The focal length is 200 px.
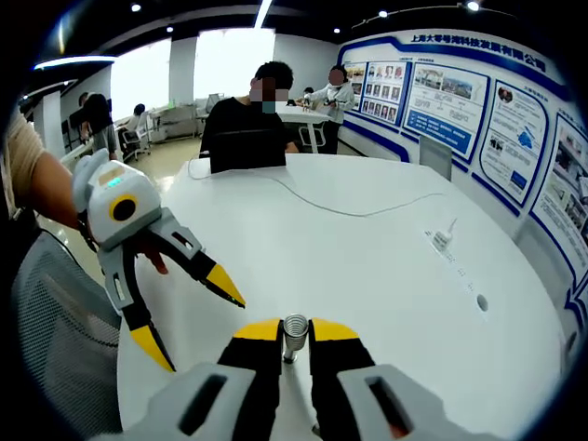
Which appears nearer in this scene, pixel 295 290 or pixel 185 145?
pixel 295 290

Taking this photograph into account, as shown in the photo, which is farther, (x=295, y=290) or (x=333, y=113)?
(x=333, y=113)

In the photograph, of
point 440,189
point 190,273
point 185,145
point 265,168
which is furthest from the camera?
point 185,145

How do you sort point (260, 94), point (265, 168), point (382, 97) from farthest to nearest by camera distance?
point (382, 97) > point (260, 94) > point (265, 168)

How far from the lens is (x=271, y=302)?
0.230 m

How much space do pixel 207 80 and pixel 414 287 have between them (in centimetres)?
472.2

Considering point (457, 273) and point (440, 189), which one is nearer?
point (457, 273)

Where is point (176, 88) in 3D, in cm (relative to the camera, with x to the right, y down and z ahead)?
(-259.0, -292.4, 301.1)

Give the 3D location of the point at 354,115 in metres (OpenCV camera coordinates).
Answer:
(1.182, -2.065, 3.332)

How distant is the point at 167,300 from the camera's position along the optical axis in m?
0.206

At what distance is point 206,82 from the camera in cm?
314.7

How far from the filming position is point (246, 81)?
335.9 cm

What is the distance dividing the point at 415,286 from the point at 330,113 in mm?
2358

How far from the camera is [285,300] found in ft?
0.768

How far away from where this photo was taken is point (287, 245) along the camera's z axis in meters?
0.316

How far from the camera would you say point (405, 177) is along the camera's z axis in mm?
652

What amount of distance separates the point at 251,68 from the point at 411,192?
433.1 centimetres

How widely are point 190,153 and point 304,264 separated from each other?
3.474 metres

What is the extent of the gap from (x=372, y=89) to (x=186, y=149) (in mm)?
3528

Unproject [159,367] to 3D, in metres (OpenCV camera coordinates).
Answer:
(-0.152, 0.163, 0.132)

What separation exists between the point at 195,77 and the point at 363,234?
4681 millimetres

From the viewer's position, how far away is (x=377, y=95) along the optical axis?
259.0 cm

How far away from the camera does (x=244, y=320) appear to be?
205mm
